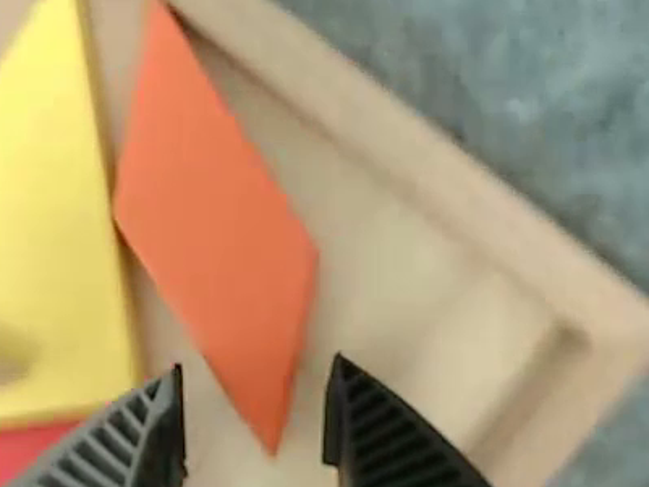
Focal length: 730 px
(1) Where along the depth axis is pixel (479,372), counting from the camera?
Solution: 4.7 inches
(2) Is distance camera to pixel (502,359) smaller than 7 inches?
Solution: yes
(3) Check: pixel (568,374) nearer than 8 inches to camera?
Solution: yes
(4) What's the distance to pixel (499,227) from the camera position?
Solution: 4.4 inches
